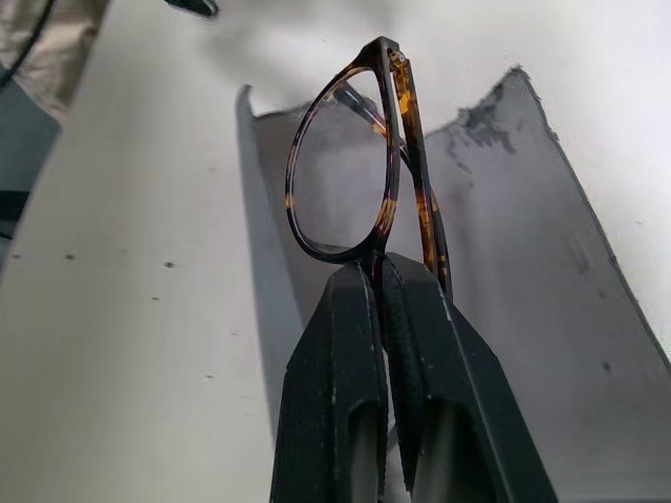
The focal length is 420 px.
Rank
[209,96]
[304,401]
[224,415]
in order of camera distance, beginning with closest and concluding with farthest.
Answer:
[304,401] → [224,415] → [209,96]

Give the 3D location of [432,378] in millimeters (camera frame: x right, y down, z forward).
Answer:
(15, 19, 61)

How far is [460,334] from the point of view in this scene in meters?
0.07

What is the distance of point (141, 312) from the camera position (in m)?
0.16

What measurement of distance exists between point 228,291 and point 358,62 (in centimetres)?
9.5

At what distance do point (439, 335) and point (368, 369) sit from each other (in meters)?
0.01

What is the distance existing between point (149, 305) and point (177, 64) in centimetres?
12.7

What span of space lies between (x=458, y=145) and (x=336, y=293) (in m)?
0.15

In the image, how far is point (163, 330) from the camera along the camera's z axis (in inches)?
6.04

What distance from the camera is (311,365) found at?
65 mm

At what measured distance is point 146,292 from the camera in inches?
6.27

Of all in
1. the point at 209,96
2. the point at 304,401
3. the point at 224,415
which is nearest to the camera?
the point at 304,401

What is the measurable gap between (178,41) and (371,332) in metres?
0.21

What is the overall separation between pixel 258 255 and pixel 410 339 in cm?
11.0

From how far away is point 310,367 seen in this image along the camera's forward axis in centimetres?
6.5

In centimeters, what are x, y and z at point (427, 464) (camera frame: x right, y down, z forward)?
(1.5, 3.3, 6.4)

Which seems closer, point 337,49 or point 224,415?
point 224,415

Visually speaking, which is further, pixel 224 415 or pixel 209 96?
pixel 209 96

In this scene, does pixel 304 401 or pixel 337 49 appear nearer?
pixel 304 401

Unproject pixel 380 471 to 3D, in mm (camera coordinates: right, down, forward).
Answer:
(8, 34, 64)

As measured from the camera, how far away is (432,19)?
0.772 feet

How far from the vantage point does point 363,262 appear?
0.10 metres

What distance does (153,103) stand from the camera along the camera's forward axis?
19.8 cm
